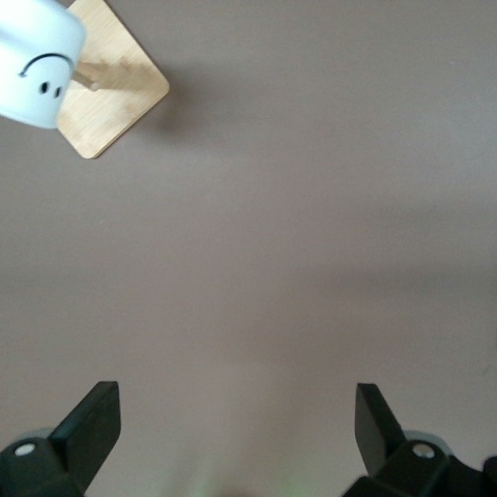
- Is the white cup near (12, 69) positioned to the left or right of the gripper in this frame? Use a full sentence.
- To reach the white cup near (12, 69), the hand has to go left.
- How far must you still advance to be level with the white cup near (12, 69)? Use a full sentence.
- The approach-axis offset between the TCP and the white cup near (12, 69) is 13.4 centimeters.
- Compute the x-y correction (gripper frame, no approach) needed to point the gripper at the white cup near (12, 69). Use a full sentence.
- To center the white cup near (12, 69) on the tool axis, the gripper moves 16.7 centimeters left and 18.1 centimeters up.
